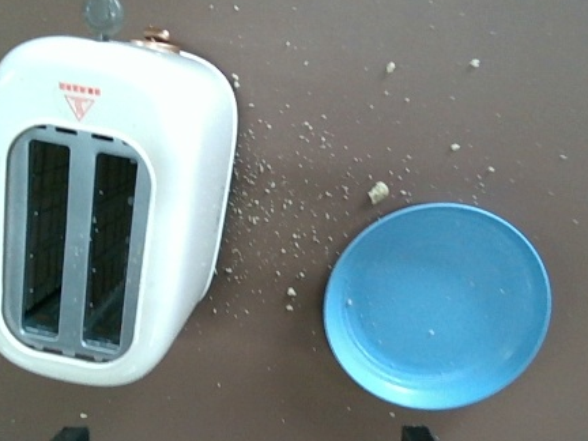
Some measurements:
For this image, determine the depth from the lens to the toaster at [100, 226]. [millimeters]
327
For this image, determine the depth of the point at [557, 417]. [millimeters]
511
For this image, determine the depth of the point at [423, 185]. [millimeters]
461
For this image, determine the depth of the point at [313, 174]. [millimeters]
463
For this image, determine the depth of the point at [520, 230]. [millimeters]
468
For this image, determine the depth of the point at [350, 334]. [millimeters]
489
